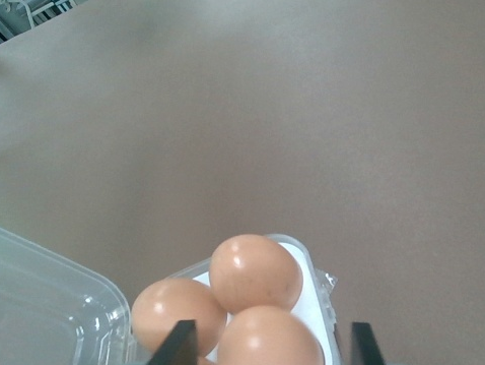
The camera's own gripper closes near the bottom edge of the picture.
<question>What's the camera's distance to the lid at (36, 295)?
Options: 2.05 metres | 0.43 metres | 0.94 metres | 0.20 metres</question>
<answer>0.20 metres</answer>
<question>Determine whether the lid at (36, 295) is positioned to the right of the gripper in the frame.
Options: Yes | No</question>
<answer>No</answer>
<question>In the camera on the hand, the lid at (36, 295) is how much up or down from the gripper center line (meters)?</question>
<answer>Up: 0.01 metres</answer>
